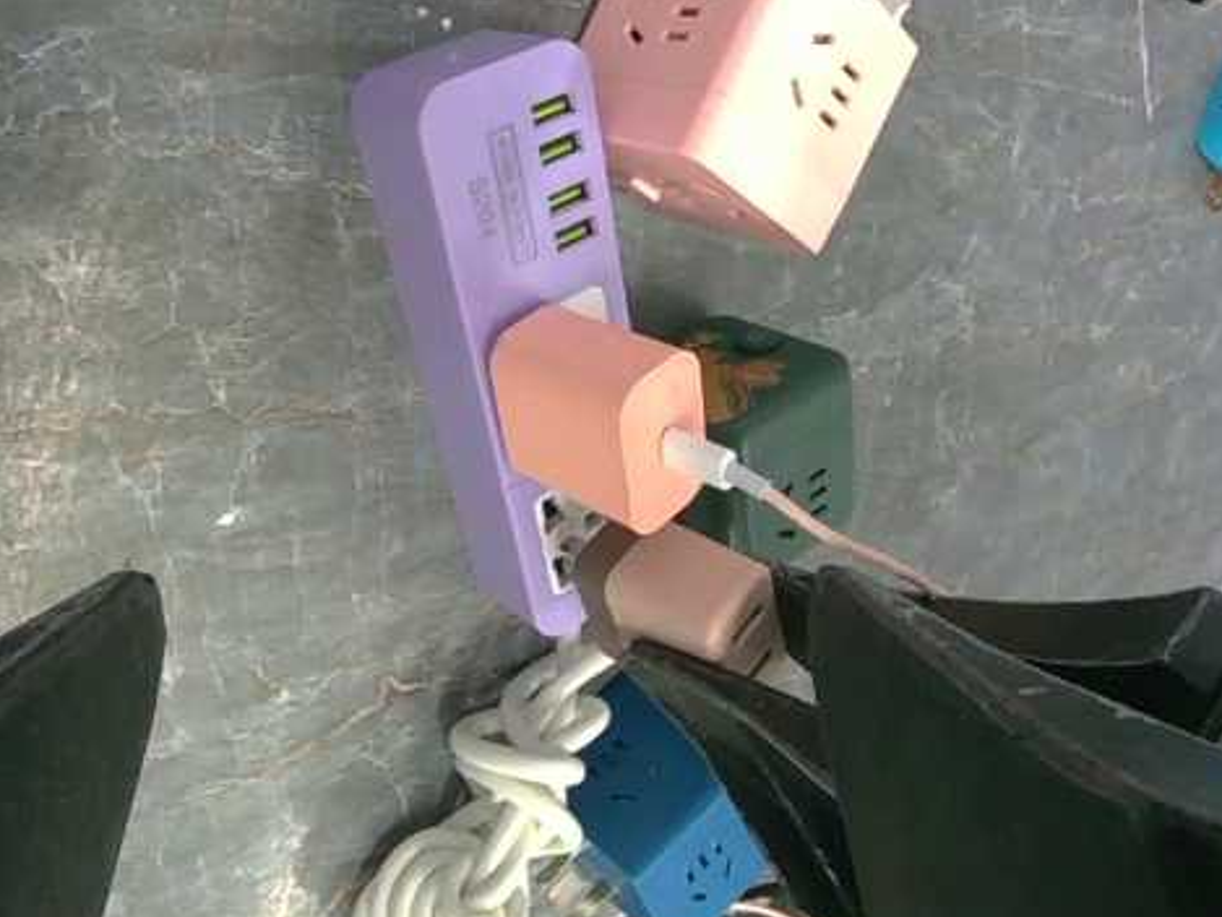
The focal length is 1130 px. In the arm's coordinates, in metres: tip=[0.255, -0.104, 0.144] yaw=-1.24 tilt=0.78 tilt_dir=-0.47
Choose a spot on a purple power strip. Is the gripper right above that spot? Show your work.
Purple power strip: pixel (480, 155)
Going straight down, the gripper lands at: (132, 356)
Offset right in the image ≈ 0.073 m
Offset up in the image ≈ 0.041 m
Image right, in the arm's axes = (cos(yaw), sin(yaw)) = (cos(-1.24), sin(-1.24)) = (0.325, -0.946)
Image up, in the arm's axes = (-sin(yaw), cos(yaw)) = (0.946, 0.325)
Move = offset right × image right + offset up × image up = 0.073 × (0.325, -0.946) + 0.041 × (0.946, 0.325) = (0.063, -0.056) m
Goal = tip + move = (0.255, -0.104) + (0.063, -0.056) = (0.318, -0.160) m
Distance to move = √(0.063² + (-0.056)²) = 0.084 m
Lined up (within 0.02 m)? 0.084 ≥ 0.02, so no
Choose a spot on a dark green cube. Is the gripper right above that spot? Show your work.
Dark green cube: pixel (780, 381)
Going straight down, the gripper lands at: (132, 356)
Offset right in the image ≈ 0.163 m
Offset up in the image ≈ -0.024 m
Image right, in the arm's axes = (cos(yaw), sin(yaw)) = (cos(-1.24), sin(-1.24)) = (0.325, -0.946)
Image up, in the arm's axes = (-sin(yaw), cos(yaw)) = (0.946, 0.325)
Move = offset right × image right + offset up × image up = 0.163 × (0.325, -0.946) + (-0.024) × (0.946, 0.325) = (0.030, -0.162) m
Goal = tip + move = (0.255, -0.104) + (0.030, -0.162) = (0.285, -0.266) m
Distance to move = √(0.030² + (-0.162)²) = 0.165 m
Lined up (within 0.02 m)? 0.165 ≥ 0.02, so no
